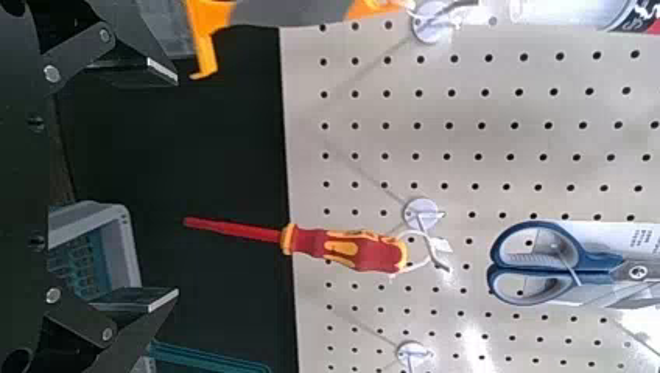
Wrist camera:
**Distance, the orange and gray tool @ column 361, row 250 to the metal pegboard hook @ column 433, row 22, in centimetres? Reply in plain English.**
The real-world distance between the orange and gray tool @ column 361, row 250 and the metal pegboard hook @ column 433, row 22 is approximately 20.3 cm.

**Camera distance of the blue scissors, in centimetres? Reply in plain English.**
As far as I can tell, the blue scissors are 24.1 cm from the camera.

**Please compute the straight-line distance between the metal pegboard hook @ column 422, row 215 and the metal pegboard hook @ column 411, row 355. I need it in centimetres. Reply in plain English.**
Straight-line distance, the metal pegboard hook @ column 422, row 215 to the metal pegboard hook @ column 411, row 355: 17.2 cm.

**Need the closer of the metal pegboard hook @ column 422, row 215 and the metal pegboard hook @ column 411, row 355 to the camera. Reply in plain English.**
Of the two, the metal pegboard hook @ column 422, row 215 and the metal pegboard hook @ column 411, row 355, the one nearest the camera is the metal pegboard hook @ column 422, row 215.

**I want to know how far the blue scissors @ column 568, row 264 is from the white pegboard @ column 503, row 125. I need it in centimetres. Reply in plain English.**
In the real scene, the blue scissors @ column 568, row 264 and the white pegboard @ column 503, row 125 are separated by 13.1 cm, point to point.

